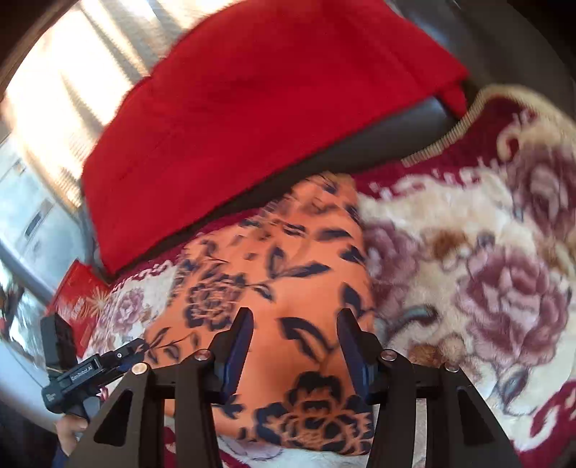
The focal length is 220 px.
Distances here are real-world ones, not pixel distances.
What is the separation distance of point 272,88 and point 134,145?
397mm

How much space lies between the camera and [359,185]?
0.316 m

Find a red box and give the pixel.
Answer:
(81, 299)

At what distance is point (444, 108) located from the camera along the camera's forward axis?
10.30 inches

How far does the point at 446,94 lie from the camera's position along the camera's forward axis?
0.813 feet

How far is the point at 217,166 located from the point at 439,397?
1.482 ft

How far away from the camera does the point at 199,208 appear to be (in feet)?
1.450

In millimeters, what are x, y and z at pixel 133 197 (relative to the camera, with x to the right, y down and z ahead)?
(-436, -148, 486)

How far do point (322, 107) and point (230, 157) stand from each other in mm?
191

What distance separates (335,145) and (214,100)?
0.835ft

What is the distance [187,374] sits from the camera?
61 millimetres

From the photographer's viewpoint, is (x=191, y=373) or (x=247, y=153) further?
(x=247, y=153)

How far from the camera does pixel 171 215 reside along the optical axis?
46.9cm

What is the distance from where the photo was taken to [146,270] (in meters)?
0.506

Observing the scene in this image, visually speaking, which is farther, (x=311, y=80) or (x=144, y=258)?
(x=144, y=258)

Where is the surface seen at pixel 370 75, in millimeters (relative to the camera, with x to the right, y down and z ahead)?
(131, -291, 265)

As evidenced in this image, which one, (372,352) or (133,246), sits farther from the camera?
(133,246)

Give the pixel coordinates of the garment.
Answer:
[274, 274]

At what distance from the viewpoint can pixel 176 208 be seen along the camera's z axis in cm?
45.9
